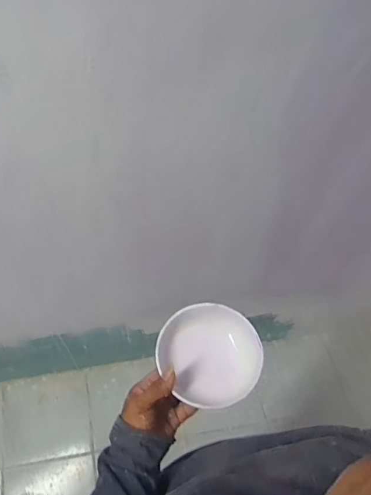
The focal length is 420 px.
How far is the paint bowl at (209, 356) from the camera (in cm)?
59.4
